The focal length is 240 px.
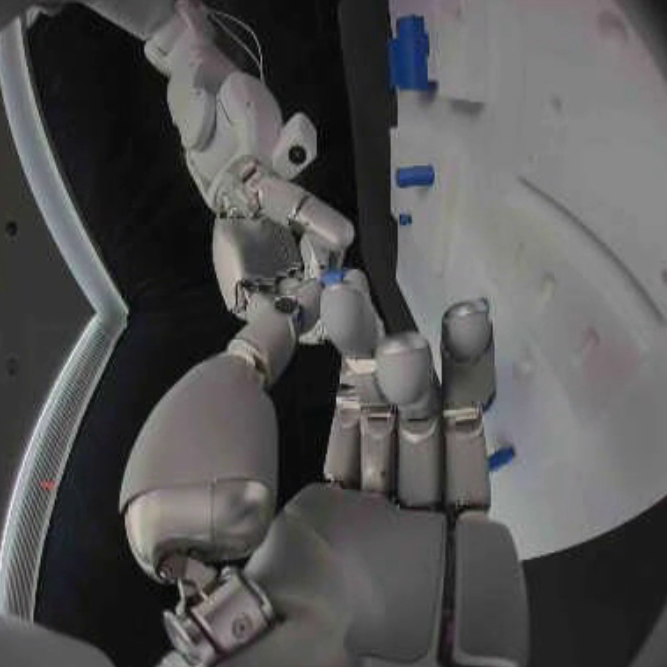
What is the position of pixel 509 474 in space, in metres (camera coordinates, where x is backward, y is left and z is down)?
(-0.169, -0.160, 0.098)

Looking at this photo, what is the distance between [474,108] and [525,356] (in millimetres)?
152

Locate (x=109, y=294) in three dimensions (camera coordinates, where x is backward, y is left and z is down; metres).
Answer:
(-1.232, 1.554, -0.243)

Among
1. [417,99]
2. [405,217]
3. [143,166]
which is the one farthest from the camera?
[143,166]

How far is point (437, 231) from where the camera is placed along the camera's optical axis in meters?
0.237

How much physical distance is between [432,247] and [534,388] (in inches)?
6.56

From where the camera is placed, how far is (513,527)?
158 millimetres

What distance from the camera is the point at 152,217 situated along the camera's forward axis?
102.1cm

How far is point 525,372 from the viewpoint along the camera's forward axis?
0.144m

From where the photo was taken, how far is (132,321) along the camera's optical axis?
1.309 meters

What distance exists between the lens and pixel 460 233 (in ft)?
0.658

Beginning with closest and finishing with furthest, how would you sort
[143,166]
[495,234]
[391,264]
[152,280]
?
[495,234] < [391,264] < [143,166] < [152,280]

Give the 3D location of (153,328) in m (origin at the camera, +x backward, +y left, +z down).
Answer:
(-1.213, 1.083, -0.039)

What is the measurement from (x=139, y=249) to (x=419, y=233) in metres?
1.538

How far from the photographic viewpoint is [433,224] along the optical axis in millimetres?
241

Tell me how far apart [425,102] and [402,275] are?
9.66 inches

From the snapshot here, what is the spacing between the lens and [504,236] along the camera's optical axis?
0.142m

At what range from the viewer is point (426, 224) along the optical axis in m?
0.256

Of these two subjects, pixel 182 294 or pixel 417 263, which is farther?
pixel 182 294

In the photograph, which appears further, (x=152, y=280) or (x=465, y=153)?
(x=152, y=280)

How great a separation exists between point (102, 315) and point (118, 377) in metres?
0.494

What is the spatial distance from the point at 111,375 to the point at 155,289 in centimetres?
52.6

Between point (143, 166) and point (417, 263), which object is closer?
point (417, 263)
